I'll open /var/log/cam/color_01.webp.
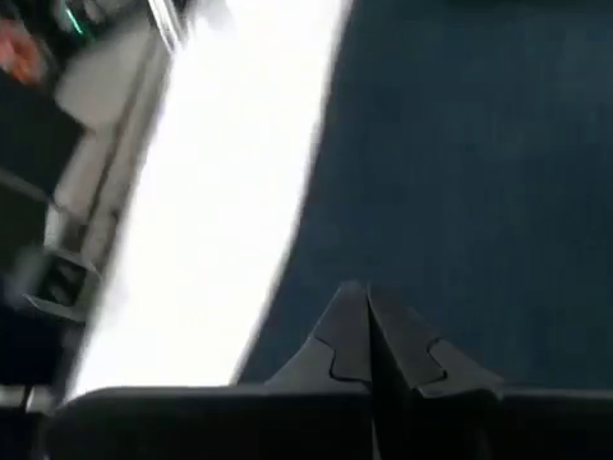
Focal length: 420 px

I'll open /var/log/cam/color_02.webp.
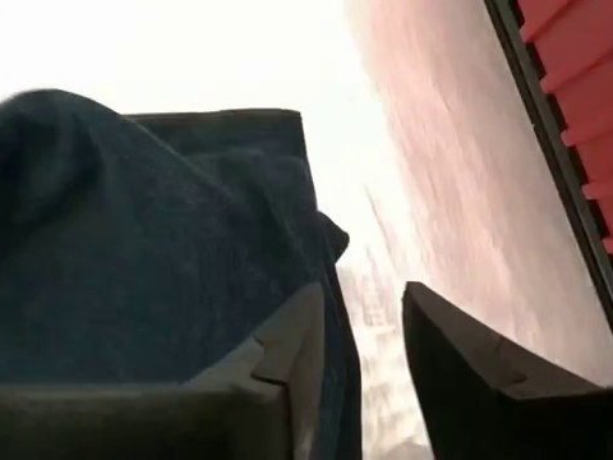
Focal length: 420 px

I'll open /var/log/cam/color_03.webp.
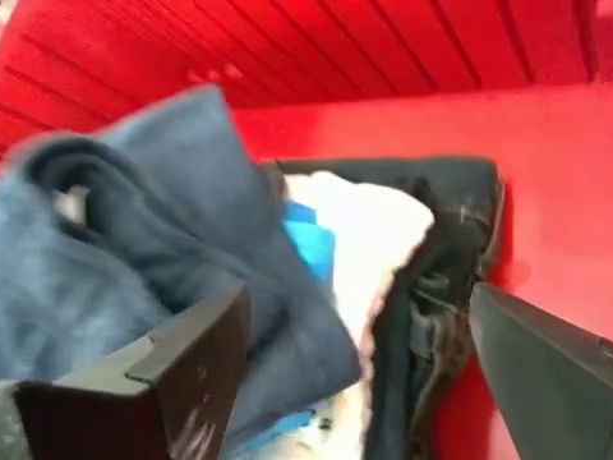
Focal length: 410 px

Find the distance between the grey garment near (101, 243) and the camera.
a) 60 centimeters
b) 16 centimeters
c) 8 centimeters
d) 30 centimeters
b
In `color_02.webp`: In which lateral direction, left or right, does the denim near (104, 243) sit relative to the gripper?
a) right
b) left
b
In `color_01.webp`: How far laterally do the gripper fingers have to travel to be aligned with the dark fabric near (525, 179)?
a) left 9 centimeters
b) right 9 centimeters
b
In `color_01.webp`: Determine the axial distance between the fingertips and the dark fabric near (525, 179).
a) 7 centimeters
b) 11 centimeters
b
